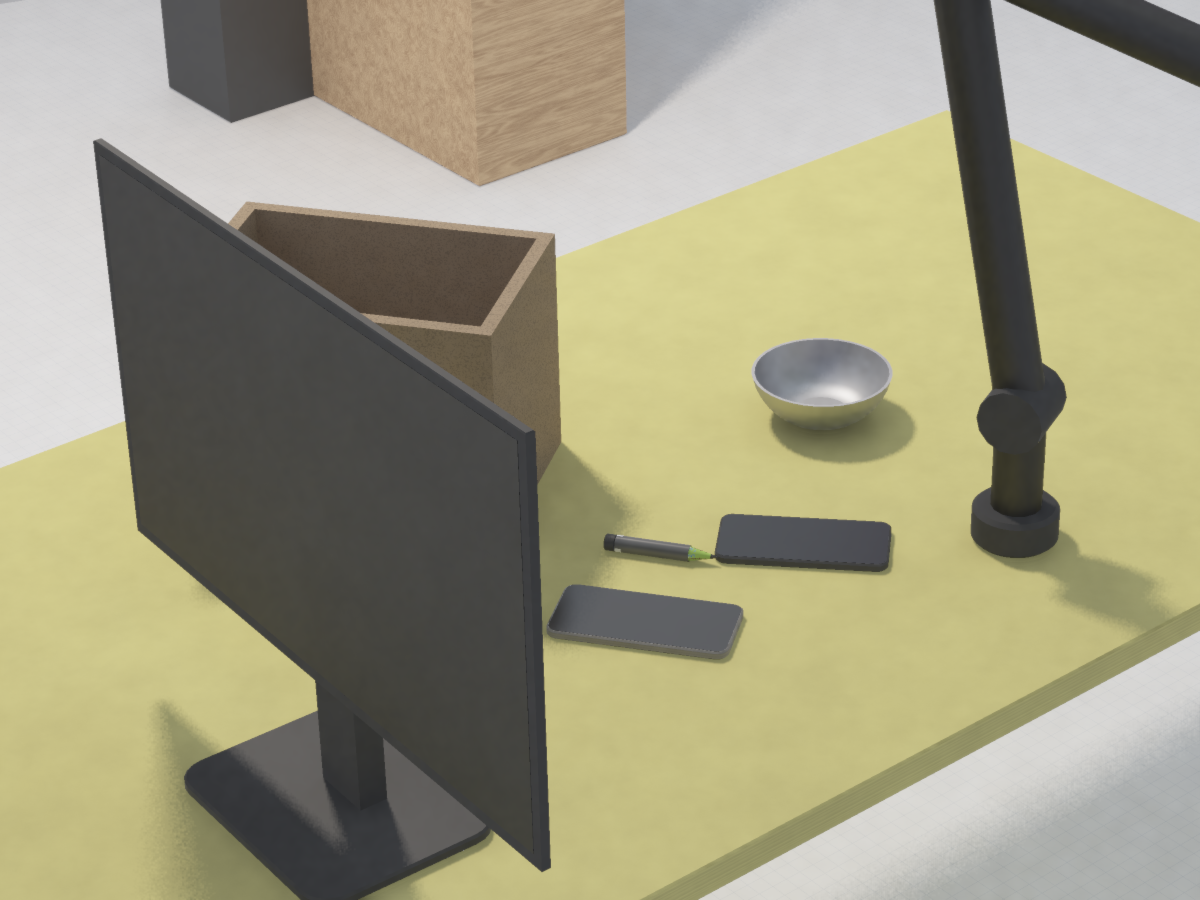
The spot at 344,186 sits 16.8 feet from the camera.
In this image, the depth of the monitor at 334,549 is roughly 7.4 feet.
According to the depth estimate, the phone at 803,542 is 8.9 feet from the camera.
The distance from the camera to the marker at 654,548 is 8.9 feet.
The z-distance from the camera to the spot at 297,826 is 7.8 feet.
